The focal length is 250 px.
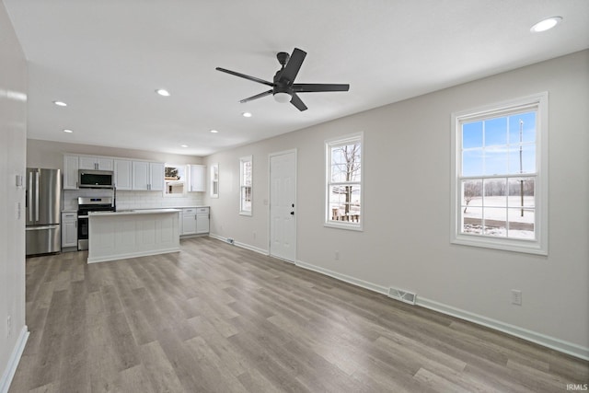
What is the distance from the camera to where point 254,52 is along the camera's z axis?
7.37 ft

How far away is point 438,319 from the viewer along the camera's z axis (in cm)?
278

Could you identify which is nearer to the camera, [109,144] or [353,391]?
[353,391]

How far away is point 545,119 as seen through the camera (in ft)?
7.68

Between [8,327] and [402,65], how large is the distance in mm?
3908

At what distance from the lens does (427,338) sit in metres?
2.41

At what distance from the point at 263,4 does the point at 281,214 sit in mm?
3986

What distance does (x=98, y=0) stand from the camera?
166cm

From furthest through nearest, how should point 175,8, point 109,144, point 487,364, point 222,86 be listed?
1. point 109,144
2. point 222,86
3. point 487,364
4. point 175,8

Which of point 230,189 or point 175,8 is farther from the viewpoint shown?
point 230,189

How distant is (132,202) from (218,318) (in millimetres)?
5957

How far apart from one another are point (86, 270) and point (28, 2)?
13.8 ft

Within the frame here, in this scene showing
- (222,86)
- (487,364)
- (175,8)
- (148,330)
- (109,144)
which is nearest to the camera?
(175,8)

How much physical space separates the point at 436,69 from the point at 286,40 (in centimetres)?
156

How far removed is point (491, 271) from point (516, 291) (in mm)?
251

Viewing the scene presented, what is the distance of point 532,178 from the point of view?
8.13 feet

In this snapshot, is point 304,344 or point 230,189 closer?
point 304,344

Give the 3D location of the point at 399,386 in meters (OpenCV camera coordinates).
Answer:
(0.76, 1.36, 1.81)

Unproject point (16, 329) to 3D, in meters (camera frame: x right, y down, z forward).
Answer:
(-2.27, 1.08, 2.05)

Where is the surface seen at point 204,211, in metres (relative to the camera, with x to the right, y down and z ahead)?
(-2.81, 0.46, 7.87)

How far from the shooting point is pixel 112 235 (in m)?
5.07

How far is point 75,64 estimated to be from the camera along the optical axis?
2.48m

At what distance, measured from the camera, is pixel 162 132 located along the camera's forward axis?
5223 mm
